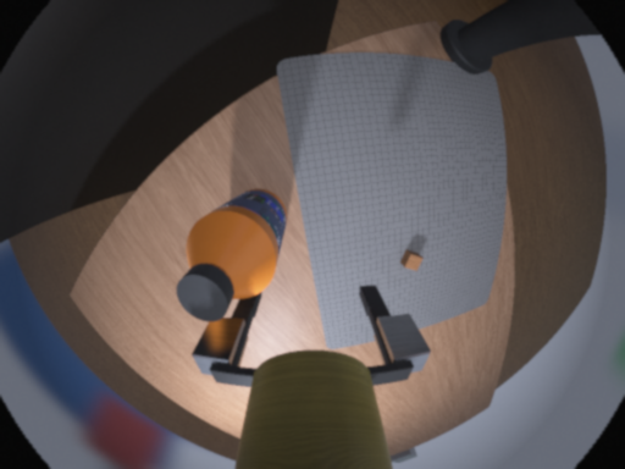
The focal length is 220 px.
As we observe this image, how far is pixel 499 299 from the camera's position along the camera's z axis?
334 millimetres

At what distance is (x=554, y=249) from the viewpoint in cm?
127.7

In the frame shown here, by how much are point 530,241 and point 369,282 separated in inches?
79.41

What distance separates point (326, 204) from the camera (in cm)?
25.3

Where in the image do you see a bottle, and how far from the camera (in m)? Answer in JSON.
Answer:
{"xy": [232, 253], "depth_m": 0.120}

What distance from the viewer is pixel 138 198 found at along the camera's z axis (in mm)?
237

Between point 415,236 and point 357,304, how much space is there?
128mm

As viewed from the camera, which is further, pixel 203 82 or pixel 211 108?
pixel 211 108

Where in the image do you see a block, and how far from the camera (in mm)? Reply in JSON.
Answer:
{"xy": [411, 260], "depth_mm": 264}

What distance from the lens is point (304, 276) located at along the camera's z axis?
0.934ft

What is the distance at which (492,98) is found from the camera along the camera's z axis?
20.5 centimetres

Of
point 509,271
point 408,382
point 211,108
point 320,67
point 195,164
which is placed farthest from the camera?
point 211,108

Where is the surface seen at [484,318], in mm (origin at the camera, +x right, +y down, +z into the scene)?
(372, 181, 346)

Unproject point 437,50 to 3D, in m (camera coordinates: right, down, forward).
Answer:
(0.171, -0.251, 0.187)

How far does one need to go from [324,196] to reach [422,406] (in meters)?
0.695

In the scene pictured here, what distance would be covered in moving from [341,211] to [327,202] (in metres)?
0.020

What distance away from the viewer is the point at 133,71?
0.703 ft

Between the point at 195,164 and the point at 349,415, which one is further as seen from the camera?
the point at 195,164

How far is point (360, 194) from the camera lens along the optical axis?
0.822 feet
